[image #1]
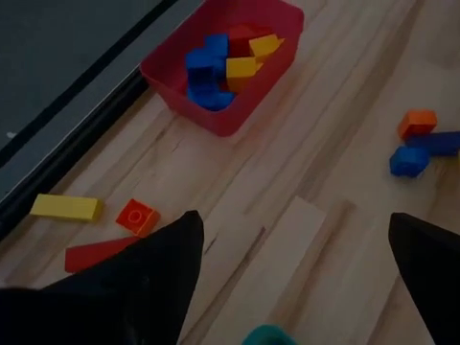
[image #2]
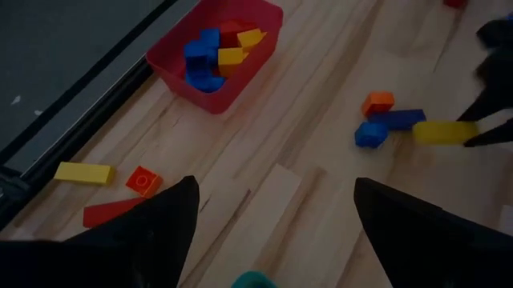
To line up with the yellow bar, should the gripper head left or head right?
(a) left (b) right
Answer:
a
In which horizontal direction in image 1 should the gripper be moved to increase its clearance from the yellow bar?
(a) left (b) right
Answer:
b
